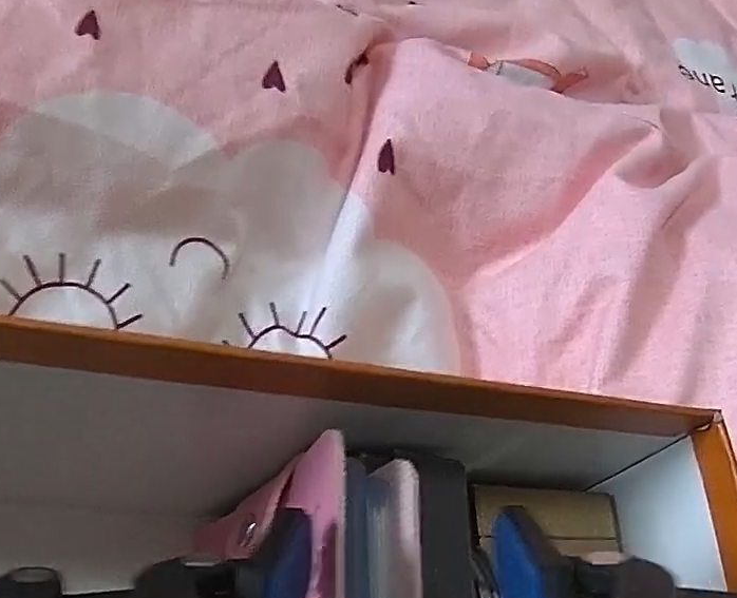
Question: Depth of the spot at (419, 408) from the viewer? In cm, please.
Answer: 19.5

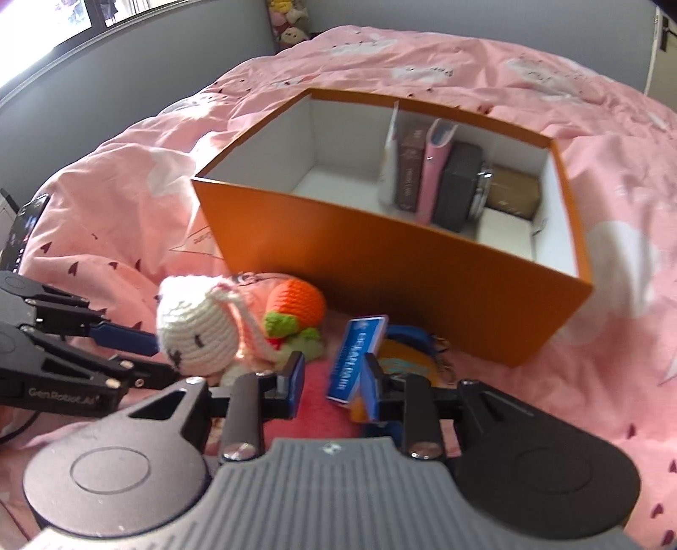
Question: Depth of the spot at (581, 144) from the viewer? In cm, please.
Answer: 29.3

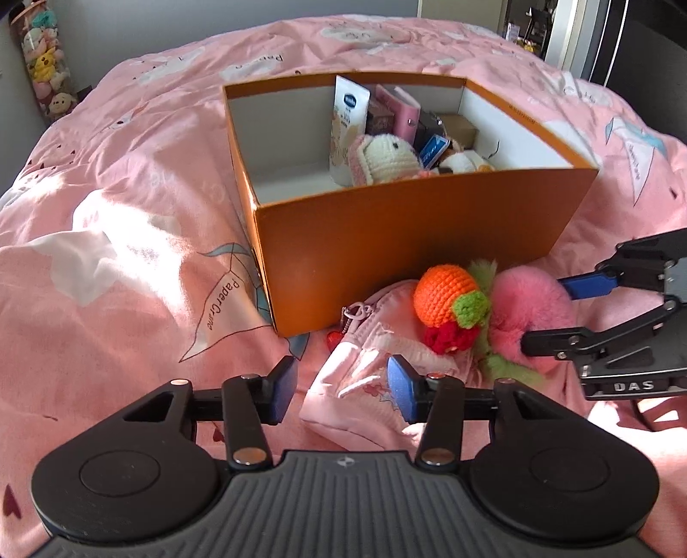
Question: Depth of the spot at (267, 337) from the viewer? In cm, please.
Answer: 21.8

